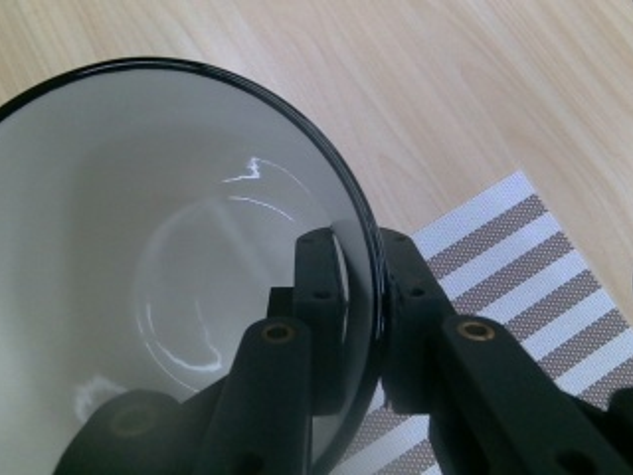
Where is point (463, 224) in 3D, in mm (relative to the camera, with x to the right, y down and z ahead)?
(74, -6, 216)

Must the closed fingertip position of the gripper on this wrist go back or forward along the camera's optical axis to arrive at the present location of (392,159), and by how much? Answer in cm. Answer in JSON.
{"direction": "forward", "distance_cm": 10.9}

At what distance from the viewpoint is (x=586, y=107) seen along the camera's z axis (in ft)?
0.764

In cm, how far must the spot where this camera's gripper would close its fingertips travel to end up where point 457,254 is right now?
11.8

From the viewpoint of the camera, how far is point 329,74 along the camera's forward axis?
0.752 feet

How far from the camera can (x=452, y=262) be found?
0.212 m

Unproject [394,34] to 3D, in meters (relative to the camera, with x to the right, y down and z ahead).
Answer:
(0.043, -0.111, 0.236)

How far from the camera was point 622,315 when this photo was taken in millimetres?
212

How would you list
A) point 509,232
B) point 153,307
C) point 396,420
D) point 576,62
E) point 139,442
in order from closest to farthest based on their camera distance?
point 139,442
point 153,307
point 396,420
point 509,232
point 576,62

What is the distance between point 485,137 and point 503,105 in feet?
0.071

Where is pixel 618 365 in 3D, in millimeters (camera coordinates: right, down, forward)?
(145, 61, 207)

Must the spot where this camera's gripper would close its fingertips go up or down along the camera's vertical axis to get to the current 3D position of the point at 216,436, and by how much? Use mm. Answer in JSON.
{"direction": "down", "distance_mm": 17}

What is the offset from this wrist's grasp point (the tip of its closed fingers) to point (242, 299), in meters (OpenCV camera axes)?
(-0.037, 0.018, 0.056)

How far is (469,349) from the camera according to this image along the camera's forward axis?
0.216 ft

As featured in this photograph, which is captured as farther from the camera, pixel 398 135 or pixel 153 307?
pixel 398 135

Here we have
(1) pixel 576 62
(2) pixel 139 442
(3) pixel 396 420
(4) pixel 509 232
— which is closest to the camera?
(2) pixel 139 442

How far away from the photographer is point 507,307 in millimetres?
209

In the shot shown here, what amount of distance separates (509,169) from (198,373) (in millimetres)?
180

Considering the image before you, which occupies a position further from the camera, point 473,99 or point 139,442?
point 473,99

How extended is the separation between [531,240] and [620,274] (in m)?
0.048

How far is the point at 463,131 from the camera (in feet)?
0.744

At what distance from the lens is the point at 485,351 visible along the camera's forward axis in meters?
0.065

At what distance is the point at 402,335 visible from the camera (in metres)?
0.077

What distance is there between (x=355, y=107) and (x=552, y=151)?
4.21 inches

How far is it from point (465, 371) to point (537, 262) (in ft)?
0.580
